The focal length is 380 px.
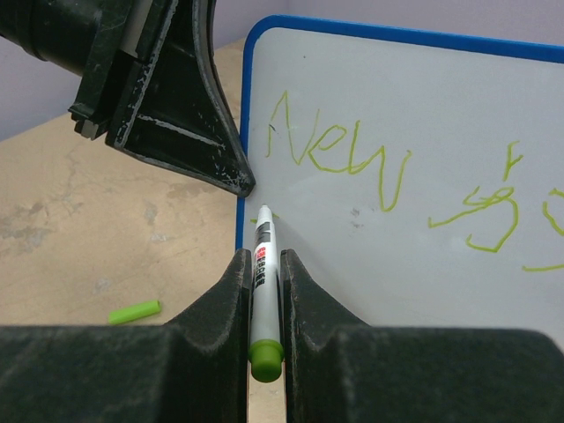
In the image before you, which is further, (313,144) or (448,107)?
(313,144)

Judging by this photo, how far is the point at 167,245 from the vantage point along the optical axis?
1.230ft

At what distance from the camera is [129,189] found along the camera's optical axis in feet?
1.418

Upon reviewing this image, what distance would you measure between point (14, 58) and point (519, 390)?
64.6 centimetres

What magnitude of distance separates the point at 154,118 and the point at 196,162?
3.4 centimetres

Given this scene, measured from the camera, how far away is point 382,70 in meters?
0.177

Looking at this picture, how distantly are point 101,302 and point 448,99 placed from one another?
0.316 metres

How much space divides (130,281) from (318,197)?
0.717 feet

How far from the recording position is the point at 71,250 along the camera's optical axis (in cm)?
37.8

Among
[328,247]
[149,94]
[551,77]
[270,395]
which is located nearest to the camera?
[551,77]

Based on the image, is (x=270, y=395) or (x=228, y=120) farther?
(x=270, y=395)

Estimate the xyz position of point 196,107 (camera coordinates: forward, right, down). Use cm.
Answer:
(20.4, -4.6, -5.5)

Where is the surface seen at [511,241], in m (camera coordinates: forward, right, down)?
(0.180, 0.107, 0.014)

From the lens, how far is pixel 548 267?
0.577 feet

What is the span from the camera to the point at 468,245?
7.49 inches

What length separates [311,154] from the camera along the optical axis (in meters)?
0.210

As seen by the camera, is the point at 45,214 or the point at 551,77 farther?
the point at 45,214

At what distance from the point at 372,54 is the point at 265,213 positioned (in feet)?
0.319

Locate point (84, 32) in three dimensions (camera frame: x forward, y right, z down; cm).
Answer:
(17.7, -9.3, -8.5)

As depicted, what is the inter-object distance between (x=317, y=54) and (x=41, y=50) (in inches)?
5.37

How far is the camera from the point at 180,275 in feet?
1.148

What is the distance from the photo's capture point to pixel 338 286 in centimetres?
23.9

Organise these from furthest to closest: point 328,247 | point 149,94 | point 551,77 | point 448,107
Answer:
point 328,247 > point 149,94 > point 448,107 > point 551,77
